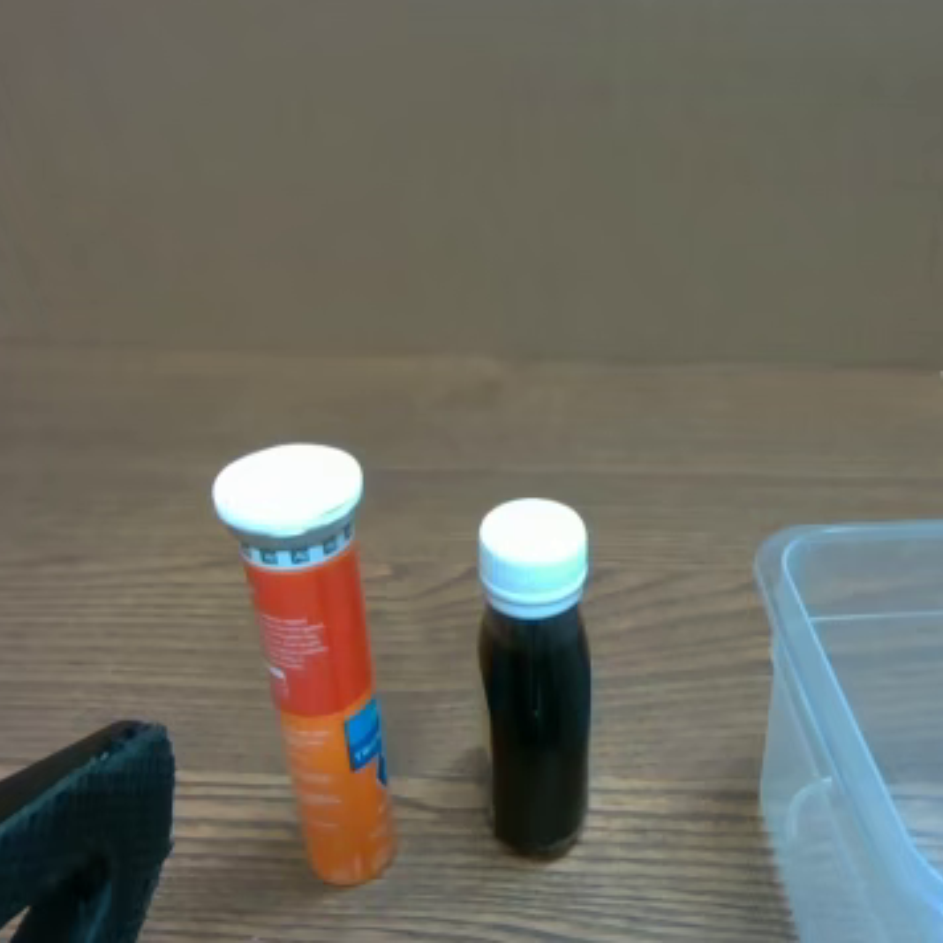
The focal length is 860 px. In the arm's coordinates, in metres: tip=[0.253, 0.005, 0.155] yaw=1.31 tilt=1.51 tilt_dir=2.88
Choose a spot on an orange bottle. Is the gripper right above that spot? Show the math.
Orange bottle: at (287, 494)
Going straight down, the gripper lands: below the picture
Offset right in the picture ≈ -0.067 m
Offset up in the picture ≈ 0.103 m
Picture right, in the arm's axes = (cos(yaw), sin(yaw)) = (cos(1.31), sin(1.31)) = (0.258, 0.966)
Picture up, in the arm's axes = (-sin(yaw), cos(yaw)) = (-0.966, 0.258)
Move = offset right · picture right + offset up · picture up = -0.067 · (0.258, 0.966) + 0.103 · (-0.966, 0.258) = (-0.117, -0.038) m
Goal = tip + move = (0.253, 0.005) + (-0.117, -0.038) = (0.136, -0.033) m
Distance to move = √((-0.117)² + (-0.038)²) = 0.123 m
Lined up (within 0.02 m)? 0.123 ≥ 0.02, so no
